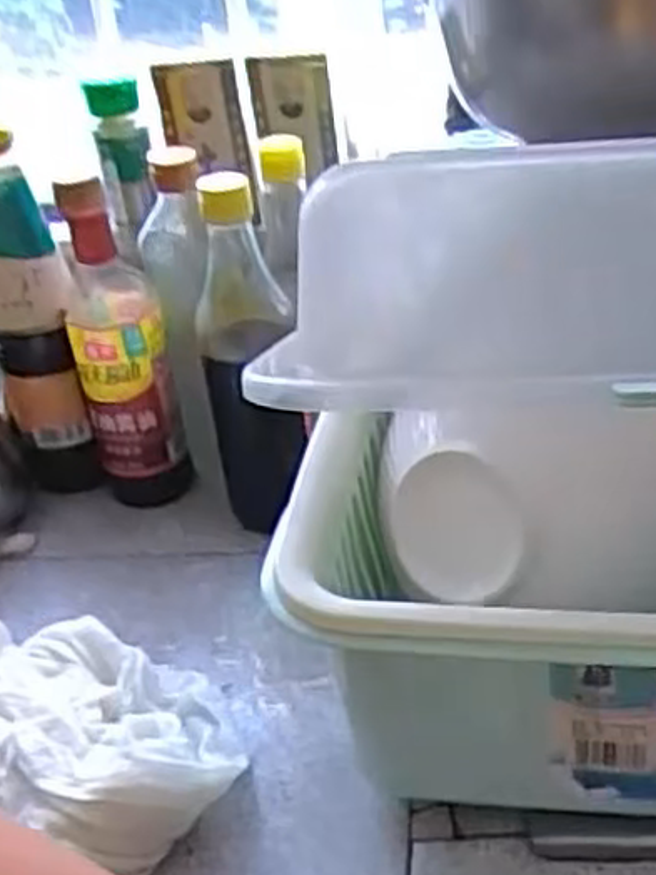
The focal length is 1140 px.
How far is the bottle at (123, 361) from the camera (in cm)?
78.3
